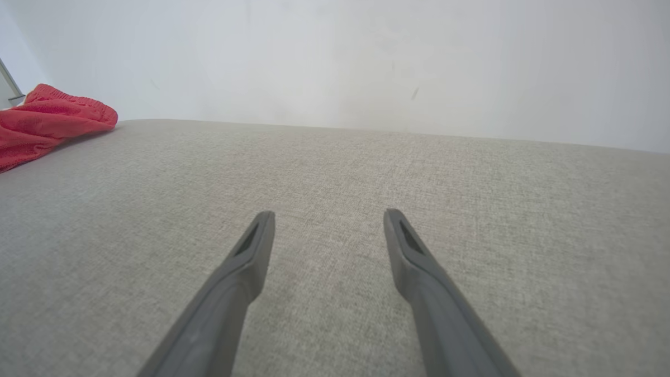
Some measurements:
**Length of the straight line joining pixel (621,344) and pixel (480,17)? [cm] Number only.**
35

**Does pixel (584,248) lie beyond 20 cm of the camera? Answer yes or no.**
no

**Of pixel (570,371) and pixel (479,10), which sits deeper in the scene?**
pixel (479,10)

